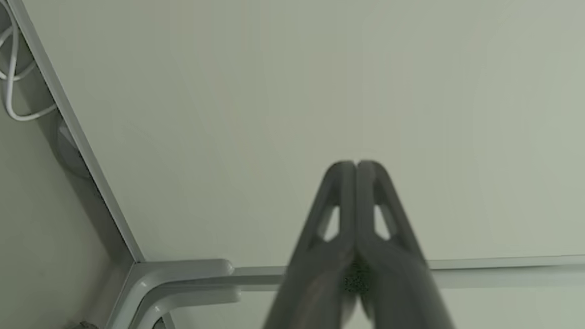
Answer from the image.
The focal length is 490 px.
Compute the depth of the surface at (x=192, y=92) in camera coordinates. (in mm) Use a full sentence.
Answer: Measured from the camera, the surface at (x=192, y=92) is 727mm away.
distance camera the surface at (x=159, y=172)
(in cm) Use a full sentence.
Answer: Looking through the camera, the surface at (x=159, y=172) is about 83.0cm away.
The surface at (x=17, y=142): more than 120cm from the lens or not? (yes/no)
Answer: no
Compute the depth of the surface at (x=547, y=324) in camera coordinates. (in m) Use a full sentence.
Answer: The z-distance from the camera to the surface at (x=547, y=324) is 0.892m.
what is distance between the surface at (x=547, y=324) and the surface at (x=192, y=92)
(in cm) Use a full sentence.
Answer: The vector from the surface at (x=547, y=324) to the surface at (x=192, y=92) has a length of 77.4cm.
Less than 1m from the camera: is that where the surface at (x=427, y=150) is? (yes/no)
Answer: yes
